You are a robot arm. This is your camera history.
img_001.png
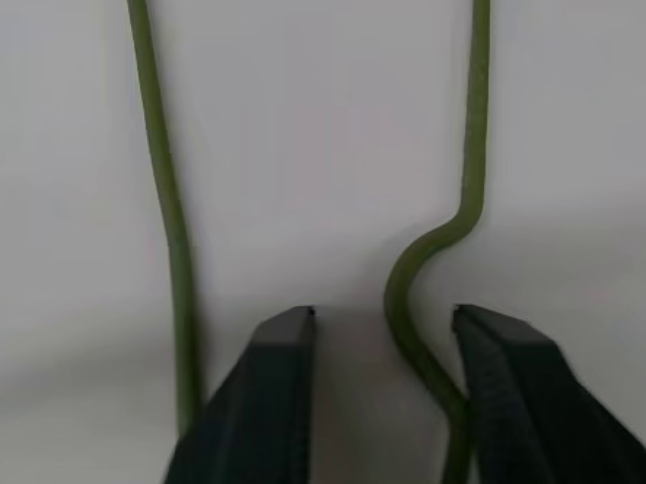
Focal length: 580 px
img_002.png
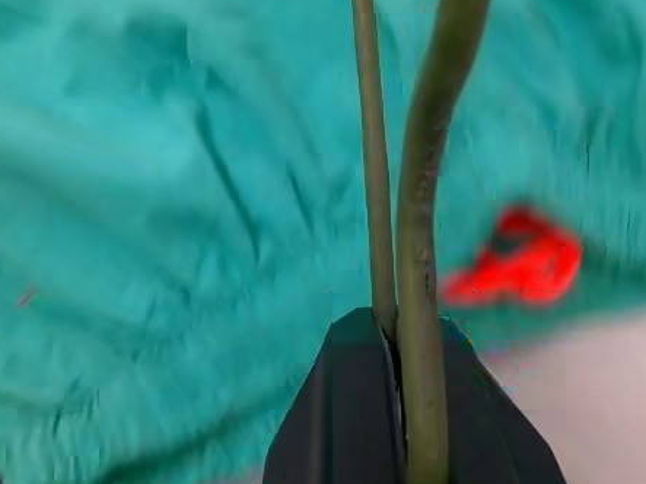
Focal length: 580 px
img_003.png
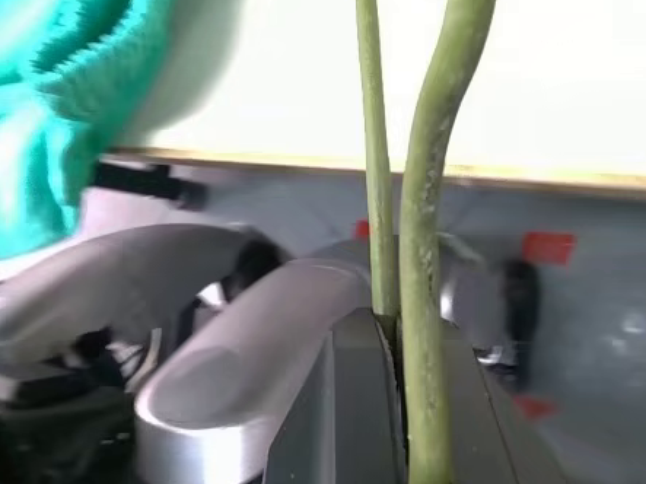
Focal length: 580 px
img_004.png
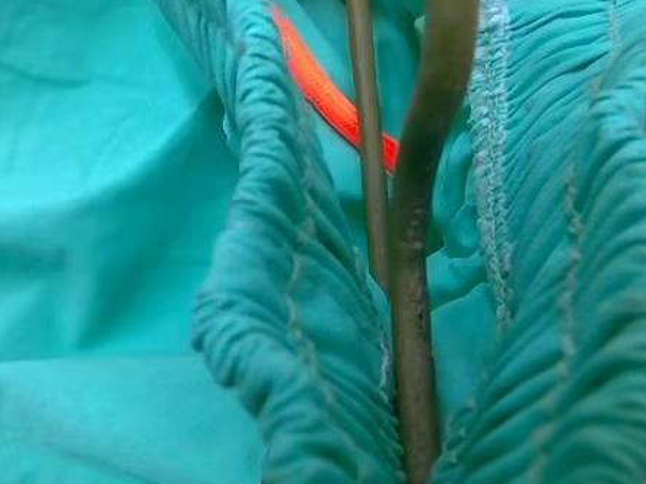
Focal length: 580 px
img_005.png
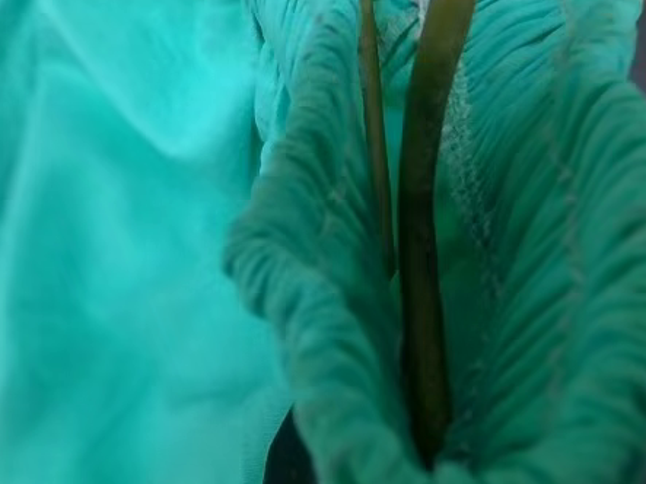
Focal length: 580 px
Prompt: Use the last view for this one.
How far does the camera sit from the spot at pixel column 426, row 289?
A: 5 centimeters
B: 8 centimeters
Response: B

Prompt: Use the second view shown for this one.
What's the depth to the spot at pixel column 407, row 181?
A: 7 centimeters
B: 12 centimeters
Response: A

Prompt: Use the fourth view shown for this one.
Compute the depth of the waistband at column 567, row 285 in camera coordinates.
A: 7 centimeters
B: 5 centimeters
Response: A

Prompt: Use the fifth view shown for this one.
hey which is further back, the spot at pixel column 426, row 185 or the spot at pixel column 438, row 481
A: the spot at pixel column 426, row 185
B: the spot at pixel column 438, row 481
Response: A

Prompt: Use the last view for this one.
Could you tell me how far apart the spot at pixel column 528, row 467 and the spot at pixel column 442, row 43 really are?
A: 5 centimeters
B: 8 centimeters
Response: A

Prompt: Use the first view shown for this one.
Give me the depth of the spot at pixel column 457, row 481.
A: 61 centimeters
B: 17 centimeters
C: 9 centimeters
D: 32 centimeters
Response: C

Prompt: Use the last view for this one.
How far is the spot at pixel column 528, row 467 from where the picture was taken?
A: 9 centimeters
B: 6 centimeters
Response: B

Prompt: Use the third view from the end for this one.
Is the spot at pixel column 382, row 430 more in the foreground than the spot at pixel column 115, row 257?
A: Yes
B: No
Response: A

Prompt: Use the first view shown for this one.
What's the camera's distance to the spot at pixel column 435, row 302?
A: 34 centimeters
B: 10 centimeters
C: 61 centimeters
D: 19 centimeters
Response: B

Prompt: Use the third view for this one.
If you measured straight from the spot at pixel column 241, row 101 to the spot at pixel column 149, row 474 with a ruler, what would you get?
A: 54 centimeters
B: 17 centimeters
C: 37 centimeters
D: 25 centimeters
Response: B

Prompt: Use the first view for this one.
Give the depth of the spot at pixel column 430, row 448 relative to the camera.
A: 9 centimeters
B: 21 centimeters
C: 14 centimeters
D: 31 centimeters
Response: A

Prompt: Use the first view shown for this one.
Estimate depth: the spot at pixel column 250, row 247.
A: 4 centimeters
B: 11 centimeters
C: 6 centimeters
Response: B

